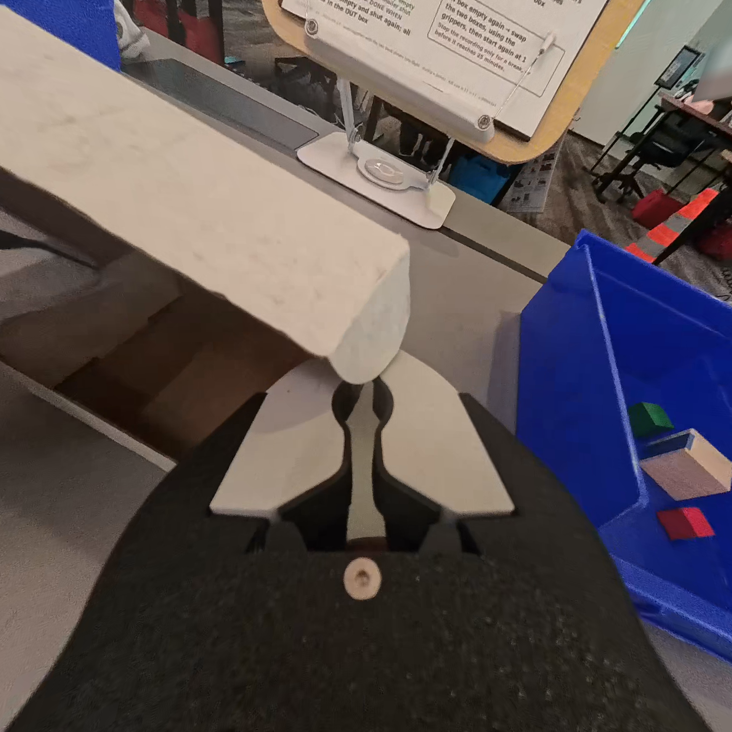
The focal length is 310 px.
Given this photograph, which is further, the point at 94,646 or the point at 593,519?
the point at 593,519

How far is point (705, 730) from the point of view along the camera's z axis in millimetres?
39

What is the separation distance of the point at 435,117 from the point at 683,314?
33.0 cm

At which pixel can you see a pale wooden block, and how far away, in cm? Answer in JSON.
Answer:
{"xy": [689, 463], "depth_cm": 25.2}

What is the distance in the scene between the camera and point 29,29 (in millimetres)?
90

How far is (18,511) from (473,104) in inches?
18.15

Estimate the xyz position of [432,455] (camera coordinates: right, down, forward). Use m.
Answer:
(0.016, 0.022, 0.075)

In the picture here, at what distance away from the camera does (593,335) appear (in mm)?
211

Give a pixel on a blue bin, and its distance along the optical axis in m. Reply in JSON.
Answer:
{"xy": [566, 396], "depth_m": 0.212}

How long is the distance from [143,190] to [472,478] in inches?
4.09

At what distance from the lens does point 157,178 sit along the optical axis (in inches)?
3.04

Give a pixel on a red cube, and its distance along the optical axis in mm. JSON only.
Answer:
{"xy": [685, 522], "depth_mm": 238}

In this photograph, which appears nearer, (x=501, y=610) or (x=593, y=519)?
(x=501, y=610)

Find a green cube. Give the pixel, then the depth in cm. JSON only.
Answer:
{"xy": [649, 418], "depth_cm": 28.7}

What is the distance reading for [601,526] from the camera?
14.2cm

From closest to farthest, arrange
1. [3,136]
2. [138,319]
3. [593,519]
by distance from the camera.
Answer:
[3,136]
[593,519]
[138,319]

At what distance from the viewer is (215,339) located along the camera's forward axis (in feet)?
0.73

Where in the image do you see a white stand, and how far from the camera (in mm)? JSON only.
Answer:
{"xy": [380, 174], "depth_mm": 448}

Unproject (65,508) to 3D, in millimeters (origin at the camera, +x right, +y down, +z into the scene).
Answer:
(-147, 70, 150)

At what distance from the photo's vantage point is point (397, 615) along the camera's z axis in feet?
0.15

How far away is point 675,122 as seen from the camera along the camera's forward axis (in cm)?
295.0

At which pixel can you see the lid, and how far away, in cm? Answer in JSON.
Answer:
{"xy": [178, 190], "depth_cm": 7.7}

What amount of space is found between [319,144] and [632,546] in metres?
0.59
